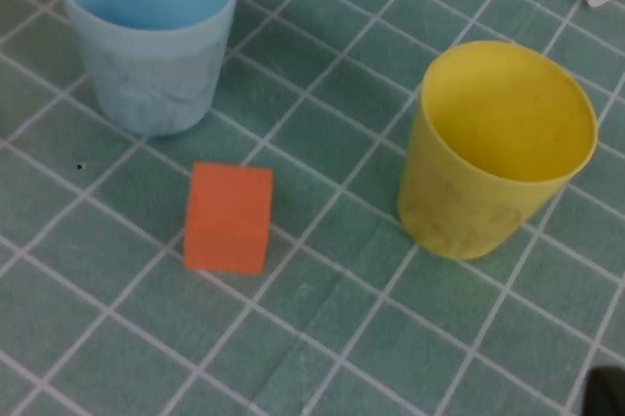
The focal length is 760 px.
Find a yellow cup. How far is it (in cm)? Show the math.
Location: (493, 150)
Edges: (399, 218), (559, 66)
Size in the image = sqrt((559 - 399)^2 + (218 - 66)^2) = 221 px
Real size ≈ 10.3 cm
Distance from the camera = focal length * real size / size in the image = 760 * 10.3 / 221 = 35.4 cm
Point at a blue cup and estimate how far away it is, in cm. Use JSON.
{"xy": [148, 17], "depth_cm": 39.9}
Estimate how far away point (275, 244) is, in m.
0.37
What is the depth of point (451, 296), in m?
0.38
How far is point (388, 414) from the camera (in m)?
0.34
